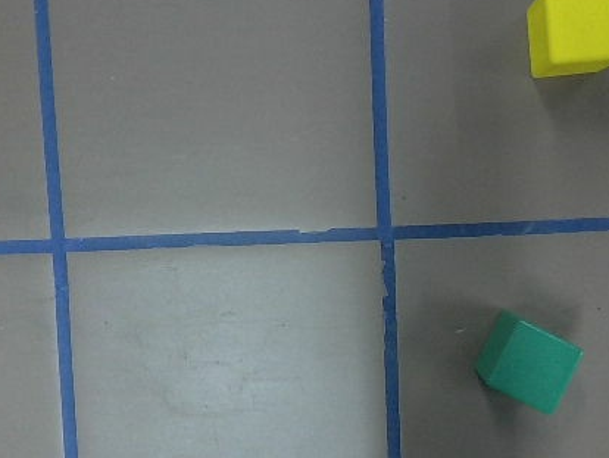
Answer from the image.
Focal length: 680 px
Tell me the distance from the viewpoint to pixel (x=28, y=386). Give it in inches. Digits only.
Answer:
20.2
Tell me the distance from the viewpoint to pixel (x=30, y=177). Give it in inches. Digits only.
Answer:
20.0
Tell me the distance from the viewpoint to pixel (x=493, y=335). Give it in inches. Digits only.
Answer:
19.1
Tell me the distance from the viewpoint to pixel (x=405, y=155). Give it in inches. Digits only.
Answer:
19.4
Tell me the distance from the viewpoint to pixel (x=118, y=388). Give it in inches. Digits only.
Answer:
20.1
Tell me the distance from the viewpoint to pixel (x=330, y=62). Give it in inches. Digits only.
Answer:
19.4
